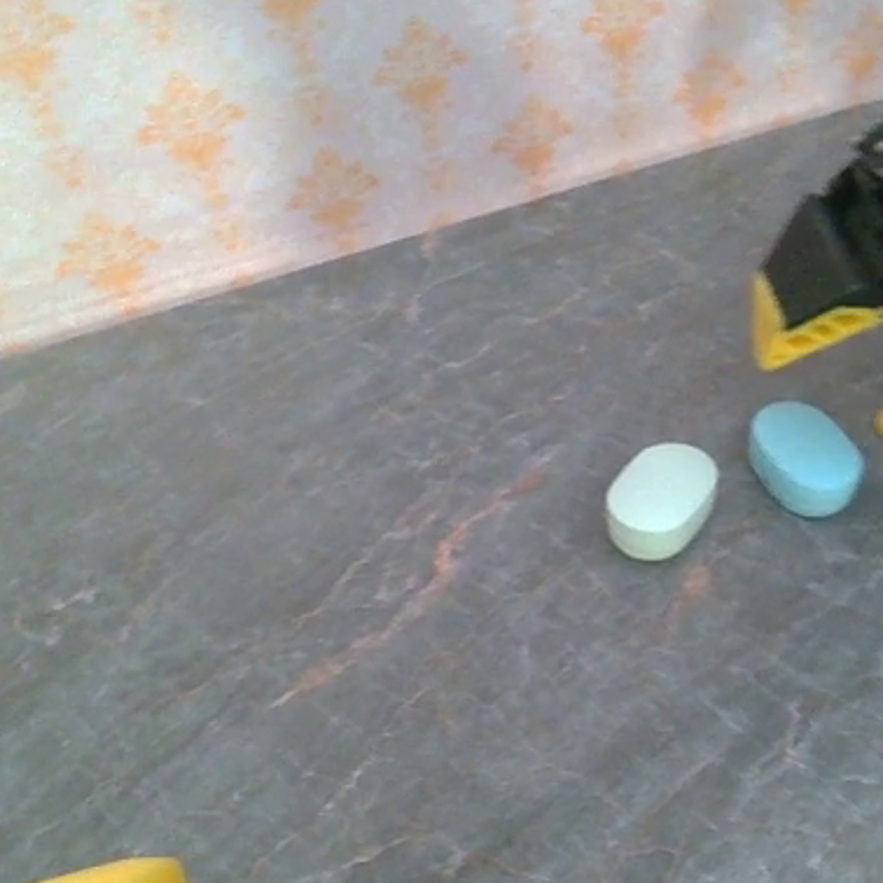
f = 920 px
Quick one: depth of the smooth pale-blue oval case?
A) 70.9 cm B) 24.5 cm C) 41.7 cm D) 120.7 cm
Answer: C
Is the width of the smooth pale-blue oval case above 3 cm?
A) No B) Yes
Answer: B
